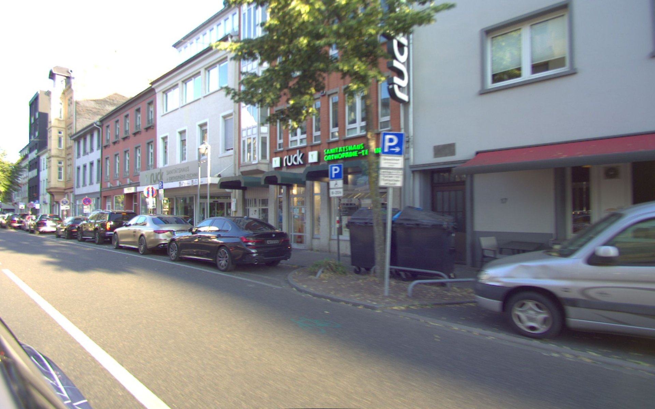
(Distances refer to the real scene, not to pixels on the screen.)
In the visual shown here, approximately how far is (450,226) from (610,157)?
9.27 feet

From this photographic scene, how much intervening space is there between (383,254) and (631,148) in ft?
15.8

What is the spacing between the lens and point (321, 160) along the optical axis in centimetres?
1274

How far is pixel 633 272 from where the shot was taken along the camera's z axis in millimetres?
3565

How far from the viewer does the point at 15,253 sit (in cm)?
1332

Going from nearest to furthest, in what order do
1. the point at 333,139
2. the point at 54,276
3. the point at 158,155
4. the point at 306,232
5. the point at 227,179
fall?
1. the point at 54,276
2. the point at 333,139
3. the point at 306,232
4. the point at 227,179
5. the point at 158,155

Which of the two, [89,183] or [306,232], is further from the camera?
[89,183]

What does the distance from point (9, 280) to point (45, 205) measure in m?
51.7

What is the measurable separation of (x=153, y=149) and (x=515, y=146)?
22135 millimetres

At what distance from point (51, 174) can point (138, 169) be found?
76.9 feet

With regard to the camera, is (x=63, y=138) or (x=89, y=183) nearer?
(x=89, y=183)

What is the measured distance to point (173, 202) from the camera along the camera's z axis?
20604mm

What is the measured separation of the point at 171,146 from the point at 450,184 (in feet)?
58.3

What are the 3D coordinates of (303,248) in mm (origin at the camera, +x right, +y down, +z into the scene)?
(-724, 1694, 13139)

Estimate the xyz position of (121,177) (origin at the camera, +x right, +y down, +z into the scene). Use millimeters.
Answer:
(-16038, -1987, 27214)

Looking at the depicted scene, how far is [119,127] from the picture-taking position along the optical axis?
2810cm

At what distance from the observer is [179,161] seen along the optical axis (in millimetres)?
20923

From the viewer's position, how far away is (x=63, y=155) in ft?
132

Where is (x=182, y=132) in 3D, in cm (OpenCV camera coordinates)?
(-849, -418, 2056)

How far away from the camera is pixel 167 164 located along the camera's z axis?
888 inches

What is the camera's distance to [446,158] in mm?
9618

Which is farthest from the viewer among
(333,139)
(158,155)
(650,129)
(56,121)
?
(56,121)

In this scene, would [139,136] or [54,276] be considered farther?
[139,136]
